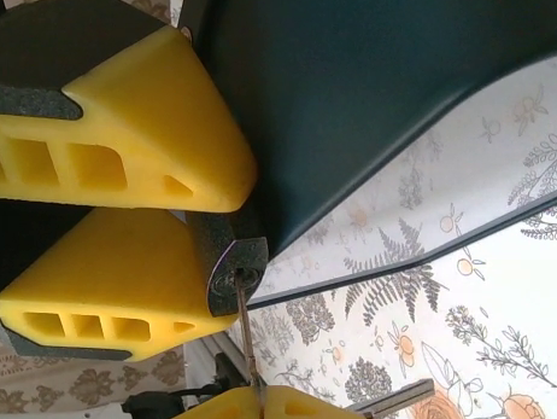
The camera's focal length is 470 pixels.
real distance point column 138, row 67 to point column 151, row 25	1.7 centimetres
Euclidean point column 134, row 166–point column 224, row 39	3.9 centimetres
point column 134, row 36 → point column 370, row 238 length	21.3 centimetres
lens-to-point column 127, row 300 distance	12.1 centimetres
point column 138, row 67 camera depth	8.7 centimetres
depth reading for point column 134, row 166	8.6 centimetres
